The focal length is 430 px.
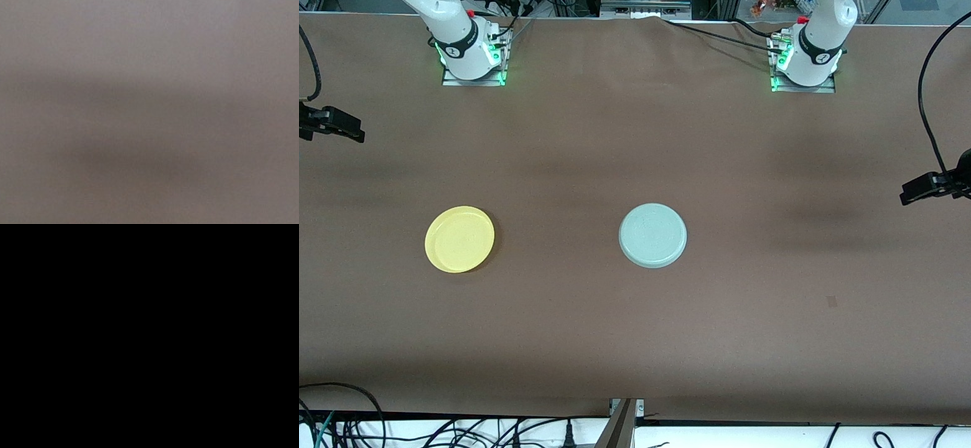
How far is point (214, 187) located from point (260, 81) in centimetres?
15.2

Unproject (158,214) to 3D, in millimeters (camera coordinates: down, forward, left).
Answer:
(137, 576, -12)

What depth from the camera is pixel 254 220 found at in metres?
0.577

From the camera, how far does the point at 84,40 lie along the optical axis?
52.3cm

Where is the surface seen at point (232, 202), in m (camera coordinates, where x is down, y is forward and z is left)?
(0.120, 0.571, -0.110)

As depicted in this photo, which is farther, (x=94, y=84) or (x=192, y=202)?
(x=192, y=202)

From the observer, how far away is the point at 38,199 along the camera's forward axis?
22.57 inches

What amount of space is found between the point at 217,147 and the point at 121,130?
0.127 m

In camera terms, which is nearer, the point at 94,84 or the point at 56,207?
the point at 94,84

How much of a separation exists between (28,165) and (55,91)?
4.22 inches

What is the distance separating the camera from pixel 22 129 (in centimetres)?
55.1

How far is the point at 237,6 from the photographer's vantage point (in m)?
0.511

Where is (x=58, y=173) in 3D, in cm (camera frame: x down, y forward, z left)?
(8.0, 56.5, 12.0)

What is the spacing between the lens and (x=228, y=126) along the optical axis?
1.794 feet

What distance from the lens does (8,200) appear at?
1.885 feet

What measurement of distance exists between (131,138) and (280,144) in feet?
0.637

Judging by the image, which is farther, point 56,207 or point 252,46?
point 56,207

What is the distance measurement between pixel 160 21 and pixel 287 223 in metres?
0.319

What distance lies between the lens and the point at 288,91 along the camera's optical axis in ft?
1.756

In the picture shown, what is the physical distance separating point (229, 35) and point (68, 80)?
20.9 cm

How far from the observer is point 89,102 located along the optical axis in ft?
1.776
